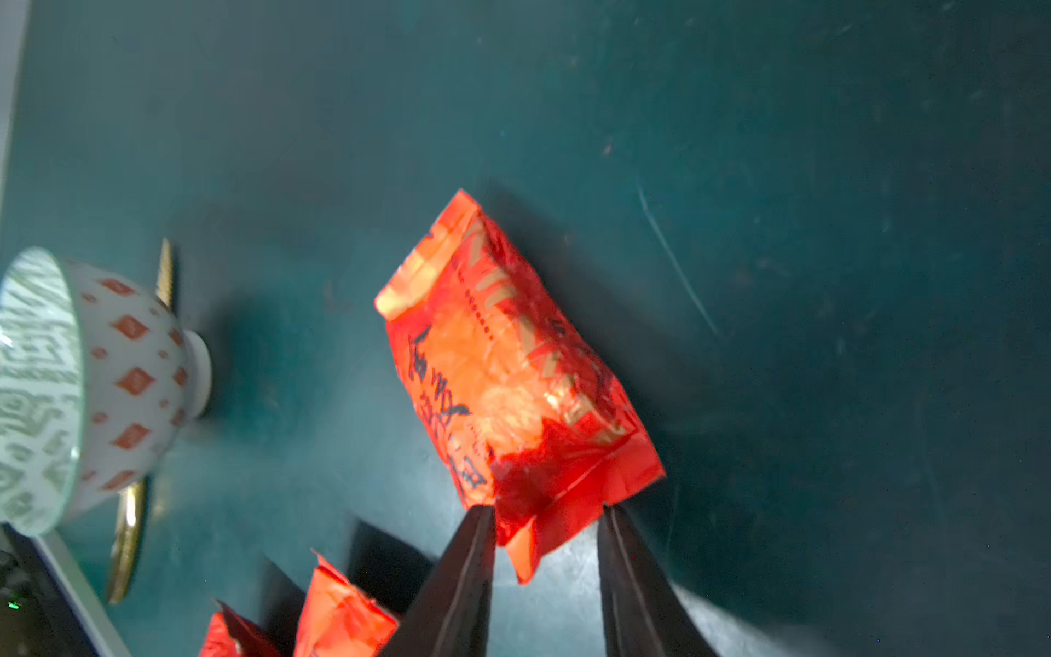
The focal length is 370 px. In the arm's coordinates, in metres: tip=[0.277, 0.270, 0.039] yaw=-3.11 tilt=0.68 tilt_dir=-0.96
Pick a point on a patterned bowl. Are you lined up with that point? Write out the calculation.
Patterned bowl: at (114, 374)
Going straight down, the gripper lands at: (534, 532)
Error right in the picture: about -0.182 m
Error up in the picture: about 0.035 m
Picture right, in the arm's axes = (cos(yaw), sin(yaw)) = (cos(-3.11), sin(-3.11)) = (-1.000, -0.032)
Picture up, in the arm's axes = (-sin(yaw), cos(yaw)) = (0.032, -1.000)
Move = error right * picture right + error up * picture up = -0.182 * (-1.000, -0.032) + 0.035 * (0.032, -1.000) = (0.183, -0.029) m
Goal = tip + move = (0.277, 0.270) + (0.183, -0.029) = (0.460, 0.241) m
Distance to move = sqrt(0.183^2 + (-0.029)^2) = 0.185 m
Lined up (within 0.02 m)? 0.185 >= 0.02, so no
